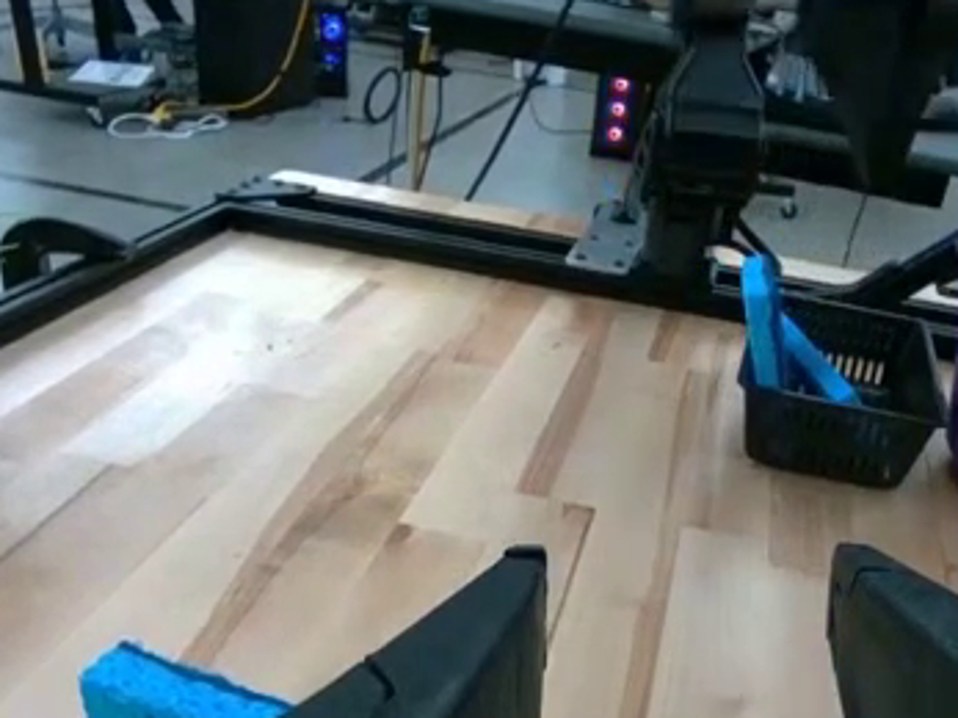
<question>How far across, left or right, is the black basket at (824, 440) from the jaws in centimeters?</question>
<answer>Right by 10.2 cm</answer>
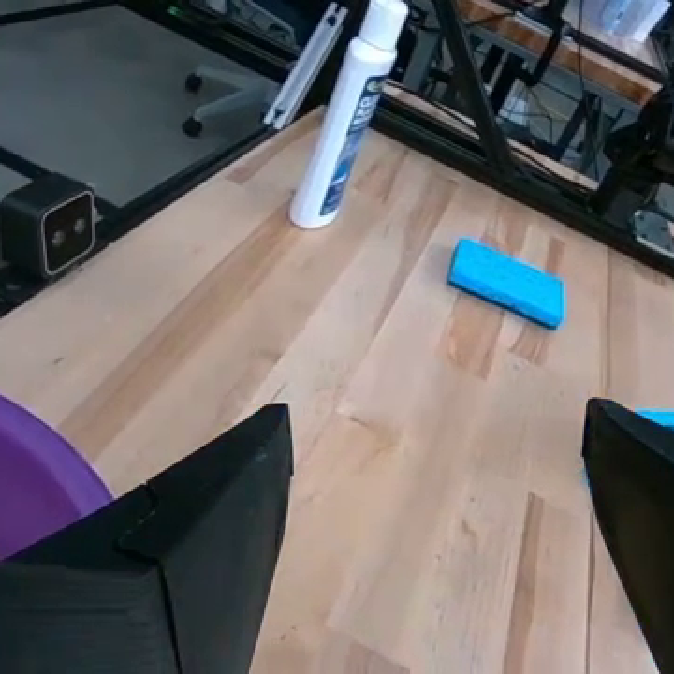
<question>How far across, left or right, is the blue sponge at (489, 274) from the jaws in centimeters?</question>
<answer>Right by 7.3 cm</answer>
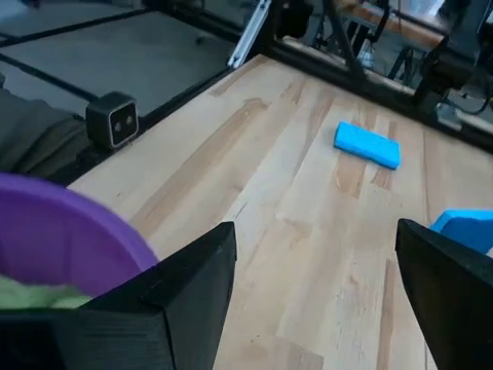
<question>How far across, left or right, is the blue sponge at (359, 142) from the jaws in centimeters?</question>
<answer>Right by 9.4 cm</answer>
